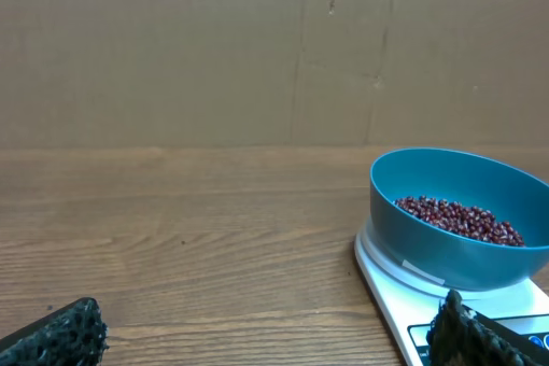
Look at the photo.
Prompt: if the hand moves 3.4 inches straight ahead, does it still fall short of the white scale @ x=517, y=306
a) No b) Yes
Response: b

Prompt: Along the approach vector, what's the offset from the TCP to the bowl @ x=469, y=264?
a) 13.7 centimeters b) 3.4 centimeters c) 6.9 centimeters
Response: a

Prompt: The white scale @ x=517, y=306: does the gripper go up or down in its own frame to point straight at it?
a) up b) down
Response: b

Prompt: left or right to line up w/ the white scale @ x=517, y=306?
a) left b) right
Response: b

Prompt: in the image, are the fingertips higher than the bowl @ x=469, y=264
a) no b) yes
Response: a

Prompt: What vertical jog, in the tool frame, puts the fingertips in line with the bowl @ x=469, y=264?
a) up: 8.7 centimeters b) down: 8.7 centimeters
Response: b

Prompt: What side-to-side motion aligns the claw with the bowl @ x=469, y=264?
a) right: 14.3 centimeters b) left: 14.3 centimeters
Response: a

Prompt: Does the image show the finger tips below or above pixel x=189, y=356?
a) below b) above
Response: b

